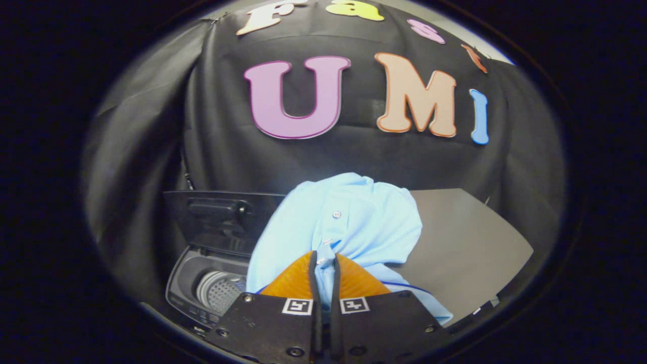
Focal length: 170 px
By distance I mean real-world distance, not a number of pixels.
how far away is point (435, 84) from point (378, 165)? Around 15.2 inches.
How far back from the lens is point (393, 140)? Approximately 17.8 inches.
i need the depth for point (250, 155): Roughly 18.6 inches from the viewpoint.
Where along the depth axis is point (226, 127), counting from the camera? Around 16.5 inches.
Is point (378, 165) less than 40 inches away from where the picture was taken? Yes
